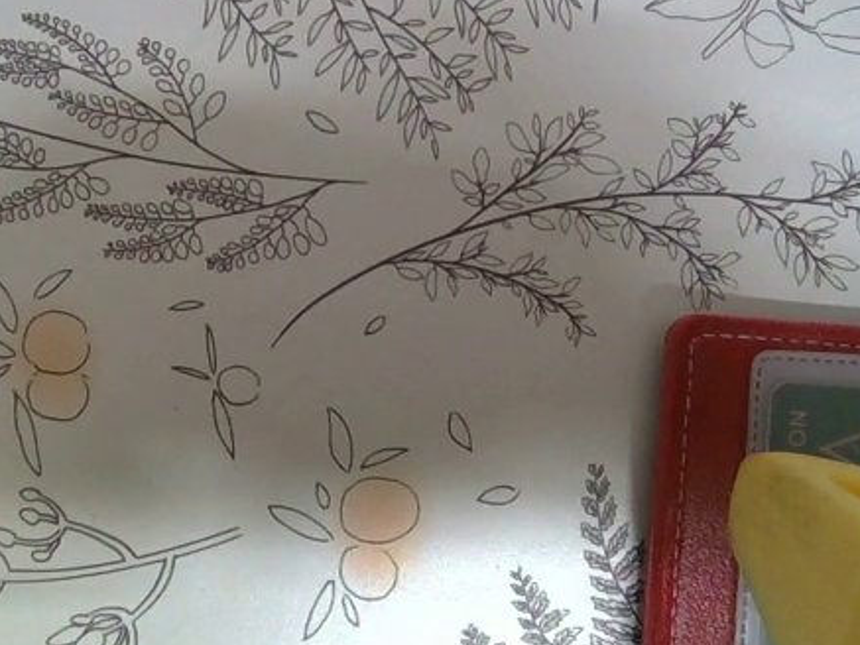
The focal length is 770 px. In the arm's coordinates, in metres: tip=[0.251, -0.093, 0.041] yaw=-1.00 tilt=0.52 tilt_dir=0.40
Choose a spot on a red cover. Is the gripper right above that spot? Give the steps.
Red cover: pixel (709, 349)
Spot straight below the gripper: (346, 435)
Gap right in the picture: about 0.057 m
Gap up in the picture: about 0.013 m
Picture right, in the arm's axes = (cos(yaw), sin(yaw)) = (cos(-1.00), sin(-1.00)) = (0.540, -0.841)
Picture up, in the arm's axes = (-sin(yaw), cos(yaw)) = (0.841, 0.540)
Move = gap right * picture right + gap up * picture up = 0.057 * (0.540, -0.841) + 0.013 * (0.841, 0.540) = (0.042, -0.041) m
Target = tip + move = (0.251, -0.093) + (0.042, -0.041) = (0.293, -0.134) m
Length of the move = sqrt(0.042^2 + (-0.041)^2) = 0.059 m
Lined up (within 0.02 m)? 0.059 >= 0.02, so no
